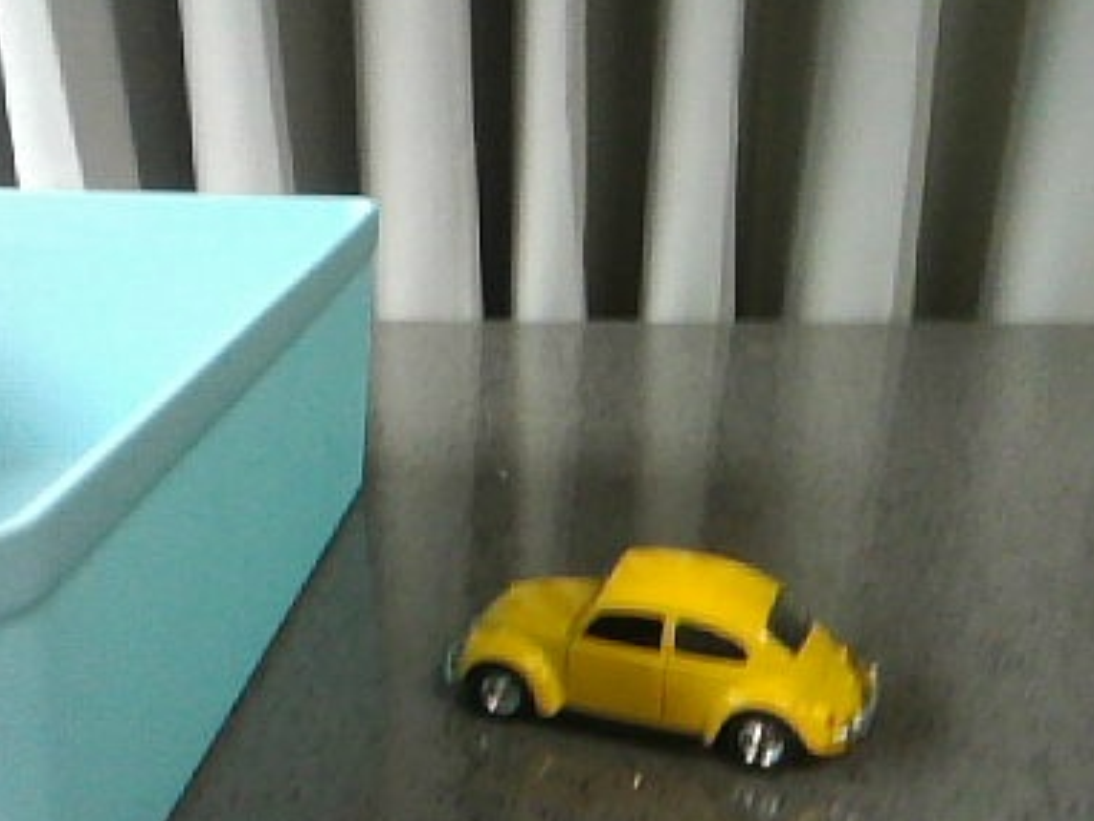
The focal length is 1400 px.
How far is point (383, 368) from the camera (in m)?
0.68
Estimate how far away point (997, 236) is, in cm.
74.3
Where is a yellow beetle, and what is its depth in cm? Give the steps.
Position in the image: (684, 644)
Endpoints: (482, 611), (877, 689)
Span in pixels = sqrt((877 - 482)^2 + (689 - 611)^2) = 403 px
Physical span: about 10.5 cm
Distance = focal length * physical span / span in pixels = 1400 * 10.5 / 403 = 36.5 cm
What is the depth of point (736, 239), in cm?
76.5
